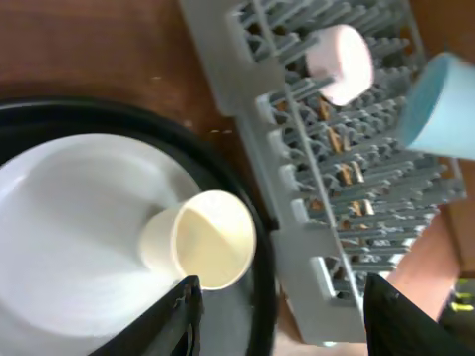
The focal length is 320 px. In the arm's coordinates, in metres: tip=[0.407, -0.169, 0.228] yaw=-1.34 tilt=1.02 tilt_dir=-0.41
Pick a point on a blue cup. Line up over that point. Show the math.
Blue cup: pixel (463, 107)
Spot straight below the gripper: (79, 279)
Gap right in the image ≈ 0.170 m
Gap up in the image ≈ 0.123 m
Image right, in the arm's axes = (cos(yaw), sin(yaw)) = (cos(-1.34), sin(-1.34)) = (0.229, -0.973)
Image up, in the arm's axes = (-sin(yaw), cos(yaw)) = (0.973, 0.229)
Move = gap right · image right + gap up · image up = 0.170 · (0.229, -0.973) + 0.123 · (0.973, 0.229) = (0.159, -0.137) m
Target = tip + move = (0.407, -0.169) + (0.159, -0.137) = (0.566, -0.306) m
Distance to move = √(0.159² + (-0.137)²) = 0.210 m
Lined up before the move (within 0.02 m)? 0.210 ≥ 0.02, so no
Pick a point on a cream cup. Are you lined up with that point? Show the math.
Cream cup: pixel (205, 242)
Spot straight below the gripper: (79, 279)
Gap right in the image ≈ 0.094 m
Gap up in the image ≈ 0.036 m
Image right, in the arm's axes = (cos(yaw), sin(yaw)) = (cos(-1.34), sin(-1.34)) = (0.229, -0.973)
Image up, in the arm's axes = (-sin(yaw), cos(yaw)) = (0.973, 0.229)
Move = gap right · image right + gap up · image up = 0.094 · (0.229, -0.973) + 0.036 · (0.973, 0.229) = (0.057, -0.083) m
Target = tip + move = (0.407, -0.169) + (0.057, -0.083) = (0.464, -0.252) m
Distance to move = √(0.057² + (-0.083)²) = 0.101 m
Lined up (within 0.02 m)? 0.101 ≥ 0.02, so no
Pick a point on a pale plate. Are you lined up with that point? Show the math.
Pale plate: pixel (55, 227)
Spot straight below the gripper: (79, 279)
Gap right in the image ≈ -0.024 m
Gap up in the image ≈ 0.039 m
Image right, in the arm's axes = (cos(yaw), sin(yaw)) = (cos(-1.34), sin(-1.34)) = (0.229, -0.973)
Image up, in the arm's axes = (-sin(yaw), cos(yaw)) = (0.973, 0.229)
Move = gap right · image right + gap up · image up = -0.024 · (0.229, -0.973) + 0.039 · (0.973, 0.229) = (0.032, 0.032) m
Target = tip + move = (0.407, -0.169) + (0.032, 0.032) = (0.439, -0.137) m
Distance to move = √(0.032² + 0.032²) = 0.045 m
Lined up (within 0.02 m)? 0.045 ≥ 0.02, so no
